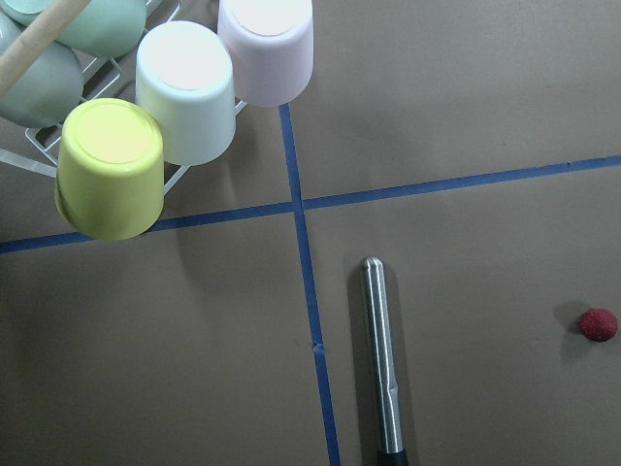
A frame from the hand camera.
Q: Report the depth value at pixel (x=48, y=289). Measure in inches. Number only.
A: 16.3
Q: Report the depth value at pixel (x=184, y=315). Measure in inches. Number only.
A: 16.4
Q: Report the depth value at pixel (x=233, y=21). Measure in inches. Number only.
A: 10.8
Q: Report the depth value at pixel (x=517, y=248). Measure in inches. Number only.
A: 16.9
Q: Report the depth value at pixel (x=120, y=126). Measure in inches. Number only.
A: 10.9
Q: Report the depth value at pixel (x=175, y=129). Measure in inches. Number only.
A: 11.6
